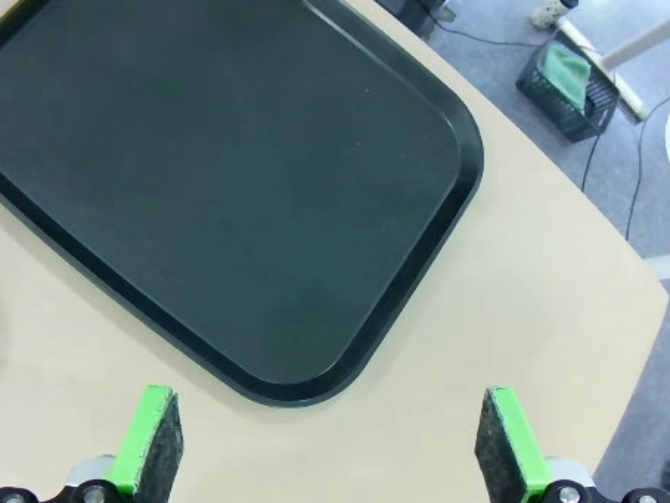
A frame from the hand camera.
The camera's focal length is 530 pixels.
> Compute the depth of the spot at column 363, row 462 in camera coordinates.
13.6 in
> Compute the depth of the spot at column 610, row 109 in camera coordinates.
59.2 in
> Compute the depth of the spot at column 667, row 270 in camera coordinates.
30.7 in
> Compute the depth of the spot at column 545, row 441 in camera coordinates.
15.4 in
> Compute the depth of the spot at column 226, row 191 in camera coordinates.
13.4 in
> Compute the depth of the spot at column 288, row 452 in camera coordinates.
13.0 in
